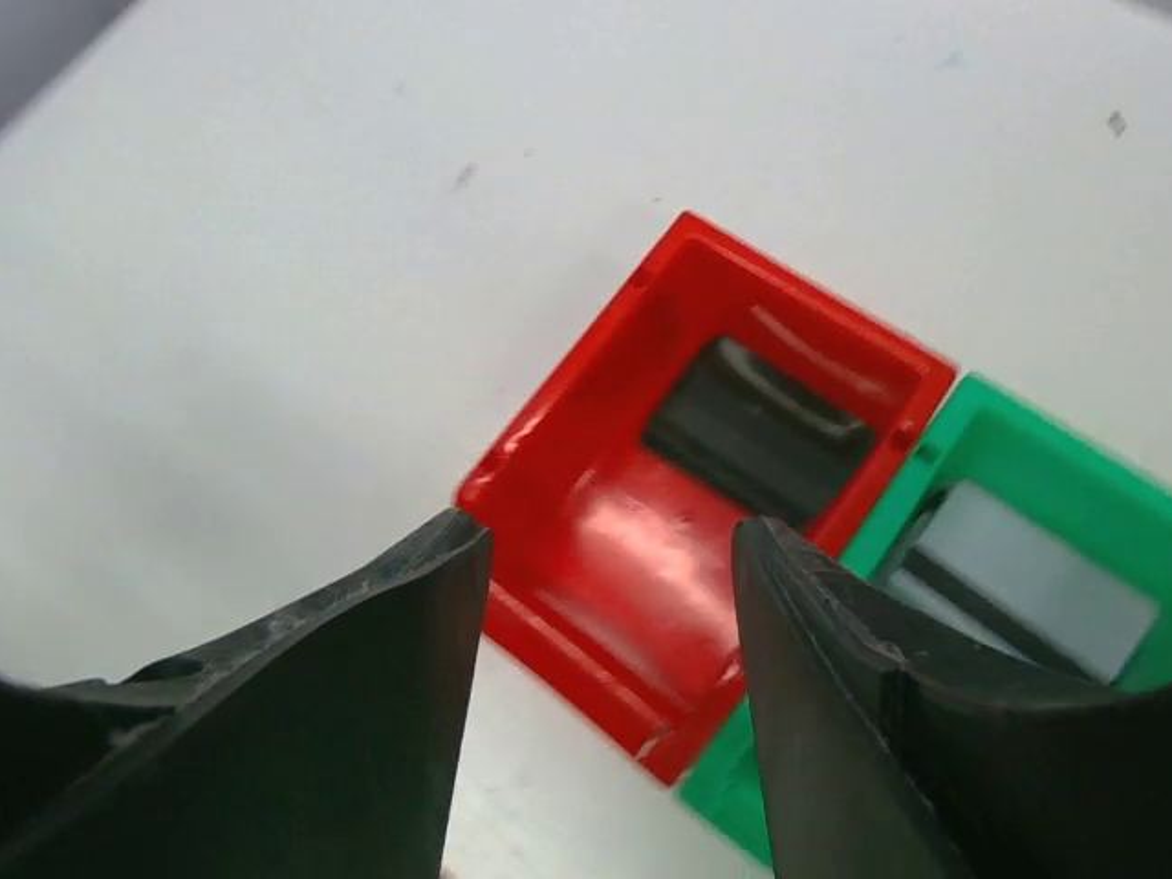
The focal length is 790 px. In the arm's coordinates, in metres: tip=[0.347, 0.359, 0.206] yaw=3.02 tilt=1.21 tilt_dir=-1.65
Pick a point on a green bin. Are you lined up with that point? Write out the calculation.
Green bin: at (1132, 495)
Where the gripper would land if lowered vertically: (662, 632)
Gap right in the image: about 0.156 m
Gap up in the image: about 0.035 m
Image right, in the arm's axes = (cos(yaw), sin(yaw)) = (cos(3.02), sin(3.02)) = (-0.993, 0.121)
Image up, in the arm's axes = (-sin(yaw), cos(yaw)) = (-0.121, -0.993)
Move = gap right * image right + gap up * image up = 0.156 * (-0.993, 0.121) + 0.035 * (-0.121, -0.993) = (-0.159, -0.016) m
Goal = tip + move = (0.347, 0.359) + (-0.159, -0.016) = (0.188, 0.343) m
Distance to move = sqrt((-0.159)^2 + (-0.016)^2) = 0.160 m
Lined up (within 0.02 m)? 0.160 >= 0.02, so no
